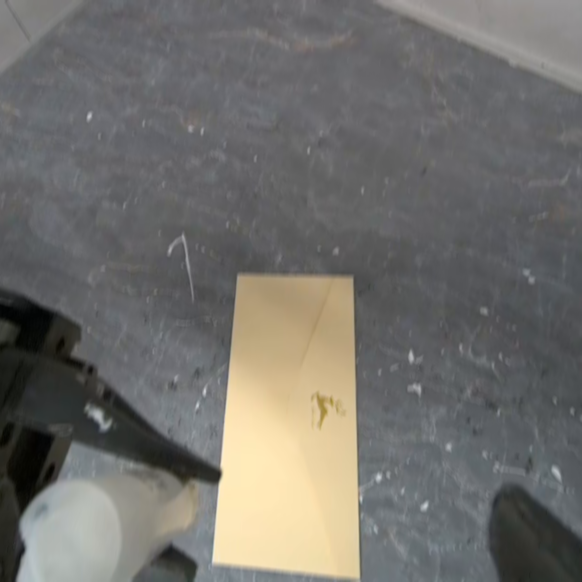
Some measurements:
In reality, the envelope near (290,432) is 11 centimetres wide.
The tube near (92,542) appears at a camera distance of 11 centimetres.
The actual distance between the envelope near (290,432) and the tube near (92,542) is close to 30 centimetres.
